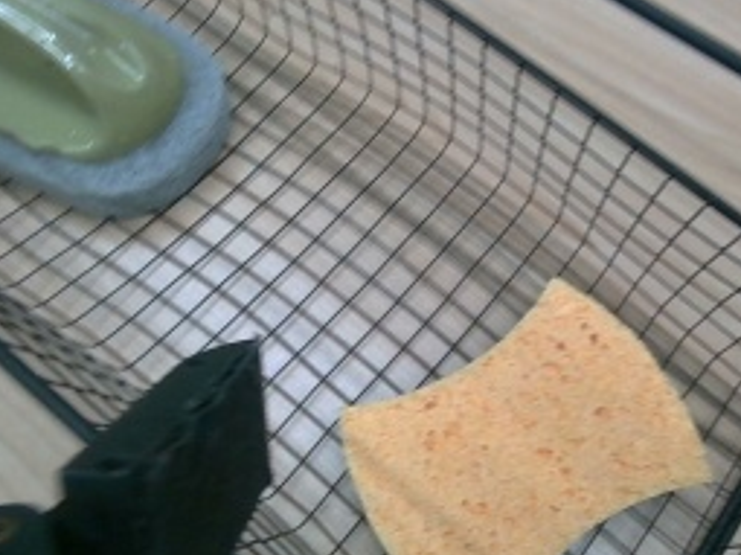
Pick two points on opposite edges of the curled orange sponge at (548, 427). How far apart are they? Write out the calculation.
Physical size ≈ 9.9 cm
Edges: (387, 553), (646, 352)
Size in pixels = √((646 − 387)² + (553 − 352)²) = 328 px
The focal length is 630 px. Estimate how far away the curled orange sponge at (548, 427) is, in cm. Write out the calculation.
Distance from the camera = focal length × physical size ÷ size in pixels = 630 × 9.9 ÷ 328 = 19.0 cm
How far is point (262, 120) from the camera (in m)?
0.250
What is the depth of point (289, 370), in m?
0.217
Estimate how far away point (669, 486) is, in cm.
18.7
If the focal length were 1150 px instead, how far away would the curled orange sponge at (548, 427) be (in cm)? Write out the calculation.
Distance from the camera = focal length × physical size ÷ size in pixels = 1150 × 9.9 ÷ 328 = 34.7 cm
